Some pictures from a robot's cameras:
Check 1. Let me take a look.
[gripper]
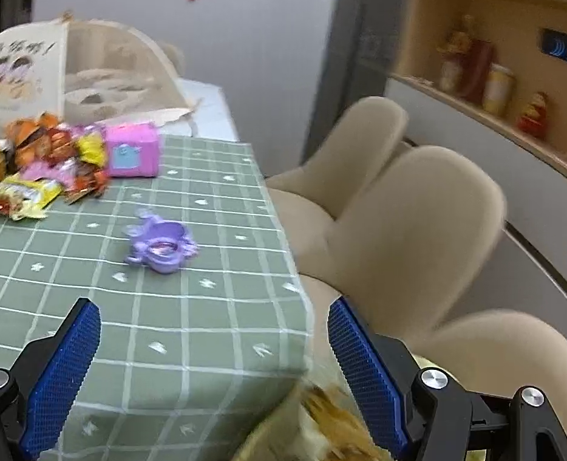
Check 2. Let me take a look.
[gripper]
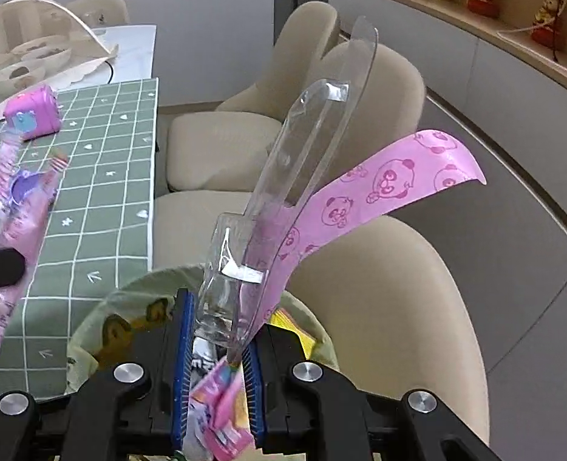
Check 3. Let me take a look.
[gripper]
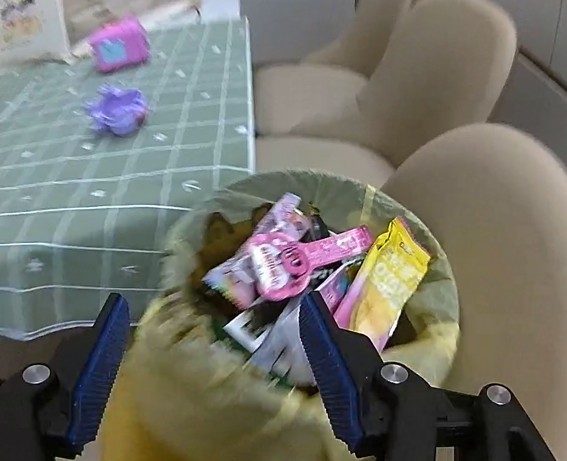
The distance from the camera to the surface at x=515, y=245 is 21.2 cm.
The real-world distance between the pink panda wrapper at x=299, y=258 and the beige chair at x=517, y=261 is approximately 15.4 cm.
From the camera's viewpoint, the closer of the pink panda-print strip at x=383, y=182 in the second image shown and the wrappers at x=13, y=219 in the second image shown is the pink panda-print strip.
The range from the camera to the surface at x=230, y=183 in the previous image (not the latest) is 102.4 cm.
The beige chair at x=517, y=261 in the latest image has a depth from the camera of 20.6 cm.
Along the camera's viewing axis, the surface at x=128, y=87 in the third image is 52.2 cm out.
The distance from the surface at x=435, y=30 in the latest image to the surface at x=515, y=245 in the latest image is 61.1 cm.
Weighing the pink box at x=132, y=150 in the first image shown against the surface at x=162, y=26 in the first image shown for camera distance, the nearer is the pink box at x=132, y=150 in the first image shown.
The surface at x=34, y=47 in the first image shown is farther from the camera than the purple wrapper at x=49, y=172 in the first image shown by 13.0 cm.
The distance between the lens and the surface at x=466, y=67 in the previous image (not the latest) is 68.6 cm.
